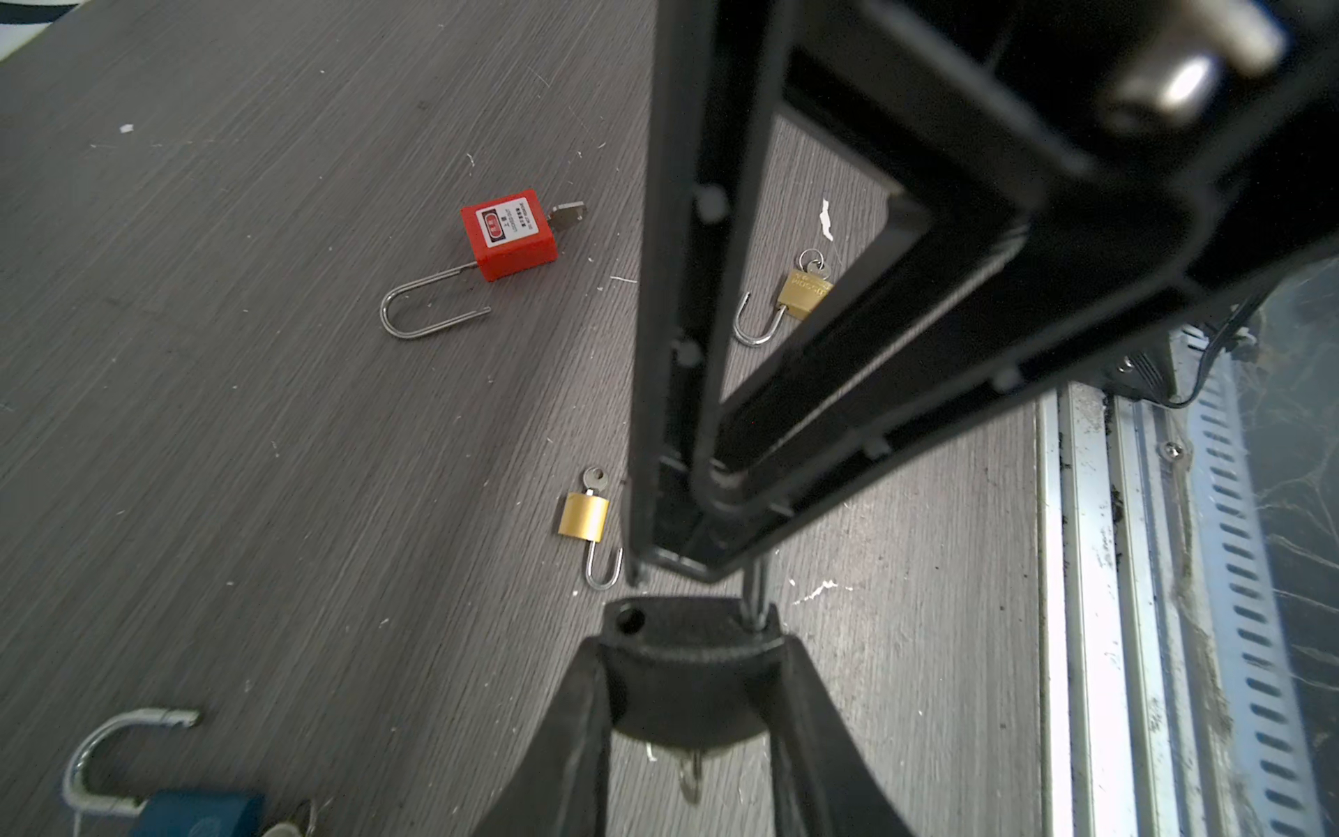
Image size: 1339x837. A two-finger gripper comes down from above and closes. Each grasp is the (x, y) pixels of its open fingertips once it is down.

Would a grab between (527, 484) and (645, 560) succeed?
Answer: No

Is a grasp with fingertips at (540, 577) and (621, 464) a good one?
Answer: Yes

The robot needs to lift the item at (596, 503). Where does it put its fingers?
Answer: [[526, 547], [645, 508]]

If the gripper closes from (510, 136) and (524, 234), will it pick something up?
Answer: No

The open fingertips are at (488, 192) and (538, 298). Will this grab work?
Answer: Yes

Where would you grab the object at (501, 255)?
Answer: [[473, 287], [547, 204]]

